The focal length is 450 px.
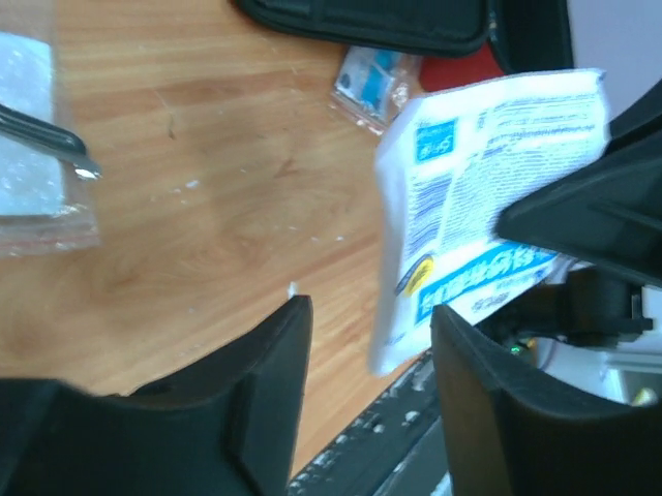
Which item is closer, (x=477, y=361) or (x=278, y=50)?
(x=477, y=361)

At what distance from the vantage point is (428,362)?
42.6cm

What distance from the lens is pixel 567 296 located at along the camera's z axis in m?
0.467

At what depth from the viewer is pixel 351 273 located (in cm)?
36.9

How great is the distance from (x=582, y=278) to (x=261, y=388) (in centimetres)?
46.0

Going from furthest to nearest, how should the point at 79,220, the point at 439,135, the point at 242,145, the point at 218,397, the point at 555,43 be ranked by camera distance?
the point at 555,43, the point at 242,145, the point at 79,220, the point at 439,135, the point at 218,397

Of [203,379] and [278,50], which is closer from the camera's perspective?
[203,379]

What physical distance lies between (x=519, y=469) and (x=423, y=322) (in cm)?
11.2

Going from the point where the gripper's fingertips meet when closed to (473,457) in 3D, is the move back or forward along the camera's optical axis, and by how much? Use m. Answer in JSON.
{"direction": "back", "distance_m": 0.066}

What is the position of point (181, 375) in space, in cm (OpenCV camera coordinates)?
(-2.8, 2.4, 8.5)

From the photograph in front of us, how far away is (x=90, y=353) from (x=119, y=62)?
163 millimetres

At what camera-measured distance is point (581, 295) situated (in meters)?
0.446

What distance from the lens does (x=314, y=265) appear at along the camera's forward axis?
1.133 feet

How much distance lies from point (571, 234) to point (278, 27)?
248 millimetres

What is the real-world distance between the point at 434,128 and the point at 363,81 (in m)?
0.290

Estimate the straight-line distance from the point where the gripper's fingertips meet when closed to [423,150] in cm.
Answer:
5.5

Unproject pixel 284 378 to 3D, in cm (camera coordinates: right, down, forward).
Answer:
(-1.1, 3.1, 10.8)

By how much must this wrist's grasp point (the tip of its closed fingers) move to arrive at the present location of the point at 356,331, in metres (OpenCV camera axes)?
(0.009, 0.048, 0.218)

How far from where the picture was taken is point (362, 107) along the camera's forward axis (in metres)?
0.388

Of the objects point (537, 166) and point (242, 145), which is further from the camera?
point (242, 145)

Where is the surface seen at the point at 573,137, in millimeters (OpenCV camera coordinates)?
(85, -39, 149)

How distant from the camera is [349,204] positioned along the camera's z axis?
0.376 meters

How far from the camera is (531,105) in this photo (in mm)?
137

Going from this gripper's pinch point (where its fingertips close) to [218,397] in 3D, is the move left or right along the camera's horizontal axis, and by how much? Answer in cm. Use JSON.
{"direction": "left", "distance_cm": 2.9}

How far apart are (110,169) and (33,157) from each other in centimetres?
3.6

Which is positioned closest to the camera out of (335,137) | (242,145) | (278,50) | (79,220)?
(79,220)

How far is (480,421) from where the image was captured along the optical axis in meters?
0.077
